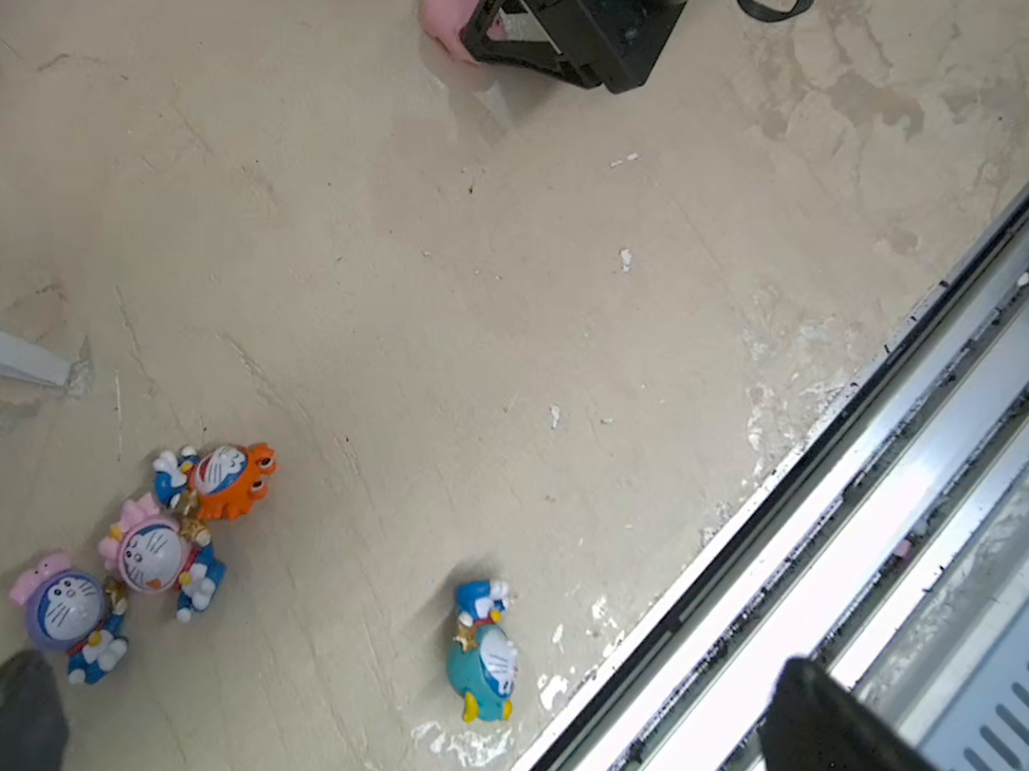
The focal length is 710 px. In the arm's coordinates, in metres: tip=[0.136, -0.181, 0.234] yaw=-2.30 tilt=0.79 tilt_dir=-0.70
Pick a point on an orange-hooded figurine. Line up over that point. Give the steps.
Orange-hooded figurine: pixel (232, 477)
Spot straight below the gripper: (428, 599)
Error right in the image ≈ -0.081 m
Error up in the image ≈ 0.047 m
Image right, in the arm's axes = (cos(yaw), sin(yaw)) = (cos(-2.30), sin(-2.30)) = (-0.666, -0.746)
Image up, in the arm's axes = (-sin(yaw), cos(yaw)) = (0.746, -0.666)
Move = error right · image right + error up · image up = -0.081 · (-0.666, -0.746) + 0.047 · (0.746, -0.666) = (0.089, 0.029) m
Target = tip + move = (0.136, -0.181) + (0.089, 0.029) = (0.225, -0.152) m
Length of the move = √(0.089² + 0.029²) = 0.094 m
Lined up before moving (within 0.02 m)? 0.094 ≥ 0.02, so no
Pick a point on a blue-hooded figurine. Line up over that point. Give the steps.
Blue-hooded figurine: pixel (483, 655)
Spot straight below the gripper: (428, 599)
Error right in the image ≈ 0.022 m
Error up in the image ≈ -0.017 m
Image right, in the arm's axes = (cos(yaw), sin(yaw)) = (cos(-2.30), sin(-2.30)) = (-0.666, -0.746)
Image up, in the arm's axes = (-sin(yaw), cos(yaw)) = (0.746, -0.666)
Move = error right · image right + error up · image up = 0.022 · (-0.666, -0.746) + (-0.017) · (0.746, -0.666) = (-0.027, -0.005) m
Target = tip + move = (0.136, -0.181) + (-0.027, -0.005) = (0.109, -0.186) m
Length of the move = √((-0.027)² + (-0.005)²) = 0.027 m
Lined up before moving (within 0.02 m)? 0.027 ≥ 0.02, so no
